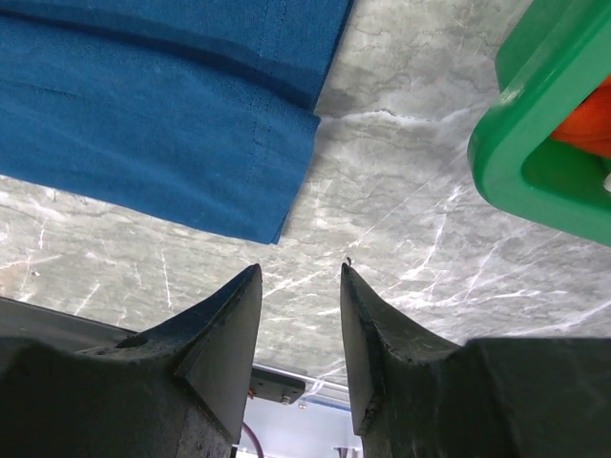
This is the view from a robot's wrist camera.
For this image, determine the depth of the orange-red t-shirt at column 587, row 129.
10.1 centimetres
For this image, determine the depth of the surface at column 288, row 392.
44.1 centimetres
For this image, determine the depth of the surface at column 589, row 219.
10.4 centimetres
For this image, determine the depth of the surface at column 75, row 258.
28.5 centimetres
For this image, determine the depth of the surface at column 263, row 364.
40.5 centimetres
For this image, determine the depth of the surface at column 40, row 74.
16.1 centimetres
